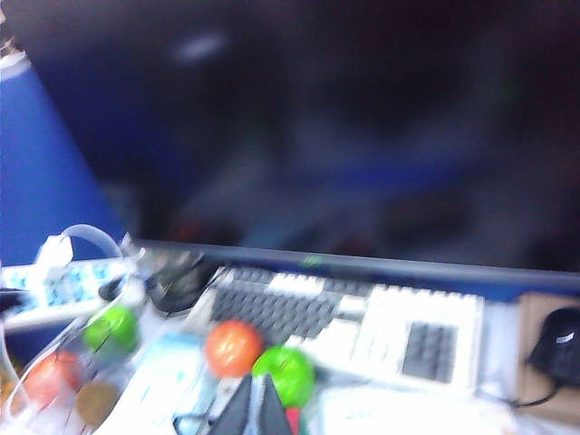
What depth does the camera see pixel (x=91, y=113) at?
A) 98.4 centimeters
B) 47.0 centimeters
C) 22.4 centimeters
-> B
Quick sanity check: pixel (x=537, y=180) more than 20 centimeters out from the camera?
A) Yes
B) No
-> A
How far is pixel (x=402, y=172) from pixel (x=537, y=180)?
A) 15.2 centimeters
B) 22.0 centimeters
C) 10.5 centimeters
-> C
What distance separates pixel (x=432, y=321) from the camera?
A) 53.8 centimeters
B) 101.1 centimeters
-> A
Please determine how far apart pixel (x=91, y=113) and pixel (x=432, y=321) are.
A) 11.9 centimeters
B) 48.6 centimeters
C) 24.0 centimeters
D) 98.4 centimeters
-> B
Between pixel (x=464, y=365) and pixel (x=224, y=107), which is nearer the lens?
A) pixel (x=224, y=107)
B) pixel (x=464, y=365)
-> A
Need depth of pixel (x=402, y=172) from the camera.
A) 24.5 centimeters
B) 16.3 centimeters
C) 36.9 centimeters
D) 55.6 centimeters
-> C
